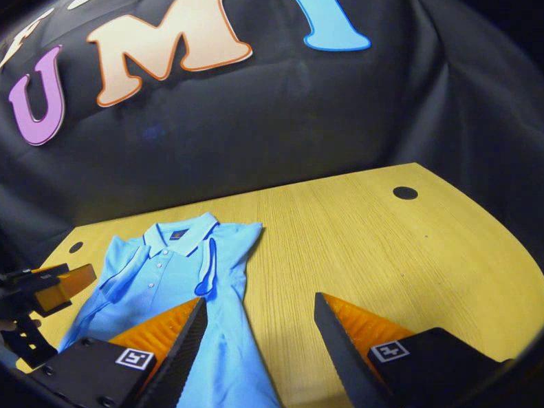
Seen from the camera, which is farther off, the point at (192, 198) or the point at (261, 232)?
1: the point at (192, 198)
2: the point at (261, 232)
1
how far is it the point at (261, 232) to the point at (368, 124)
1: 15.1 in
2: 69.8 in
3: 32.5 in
1
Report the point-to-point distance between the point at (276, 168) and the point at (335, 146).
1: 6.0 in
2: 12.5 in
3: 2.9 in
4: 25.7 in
1
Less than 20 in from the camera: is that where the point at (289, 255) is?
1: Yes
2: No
1
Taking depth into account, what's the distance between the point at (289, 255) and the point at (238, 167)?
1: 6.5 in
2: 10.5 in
2
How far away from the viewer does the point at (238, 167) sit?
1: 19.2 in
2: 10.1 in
1
